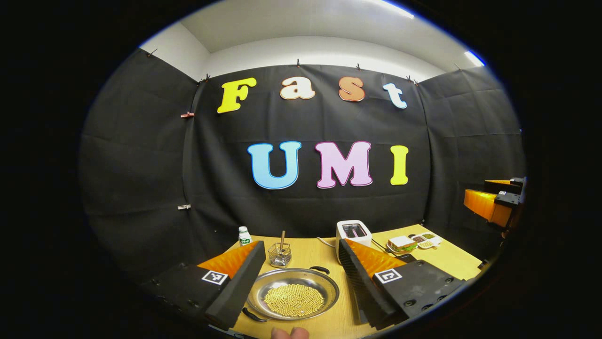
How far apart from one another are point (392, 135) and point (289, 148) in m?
0.73

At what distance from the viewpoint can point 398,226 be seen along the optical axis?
3.187 ft

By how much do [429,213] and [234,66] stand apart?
7.080 feet

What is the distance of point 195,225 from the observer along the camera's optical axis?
2.630 ft

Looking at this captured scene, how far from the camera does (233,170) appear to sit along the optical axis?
90.0 centimetres

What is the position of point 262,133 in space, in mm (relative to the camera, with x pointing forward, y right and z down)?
(903, -260, -276)

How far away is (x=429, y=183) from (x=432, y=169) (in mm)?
140

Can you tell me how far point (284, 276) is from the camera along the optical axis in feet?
1.43

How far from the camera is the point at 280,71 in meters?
0.88

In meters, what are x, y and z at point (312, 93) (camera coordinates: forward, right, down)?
(0.902, 0.056, -0.604)

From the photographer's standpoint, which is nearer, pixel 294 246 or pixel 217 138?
pixel 294 246

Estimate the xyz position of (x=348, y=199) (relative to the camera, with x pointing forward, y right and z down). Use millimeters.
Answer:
(948, 288, 195)

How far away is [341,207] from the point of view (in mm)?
950

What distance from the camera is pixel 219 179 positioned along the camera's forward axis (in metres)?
0.89

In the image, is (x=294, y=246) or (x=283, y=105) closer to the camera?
(x=294, y=246)

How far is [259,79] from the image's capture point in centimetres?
87.6

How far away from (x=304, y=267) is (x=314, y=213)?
446mm

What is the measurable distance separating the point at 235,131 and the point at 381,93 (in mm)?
1116

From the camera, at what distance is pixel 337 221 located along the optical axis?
95.6 centimetres

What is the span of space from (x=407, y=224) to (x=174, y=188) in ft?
5.72
